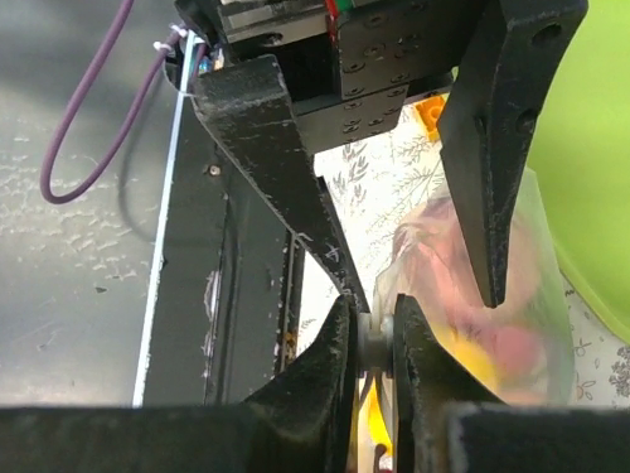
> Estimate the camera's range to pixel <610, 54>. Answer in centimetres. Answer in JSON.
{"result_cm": 45.9}
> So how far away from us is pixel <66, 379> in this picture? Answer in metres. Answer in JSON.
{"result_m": 0.523}
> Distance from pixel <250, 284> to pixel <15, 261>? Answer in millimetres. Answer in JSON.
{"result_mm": 246}
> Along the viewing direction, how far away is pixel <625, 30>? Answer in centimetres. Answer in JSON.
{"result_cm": 46.1}
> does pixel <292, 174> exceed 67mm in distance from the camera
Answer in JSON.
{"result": true}
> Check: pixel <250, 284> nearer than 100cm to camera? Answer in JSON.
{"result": true}
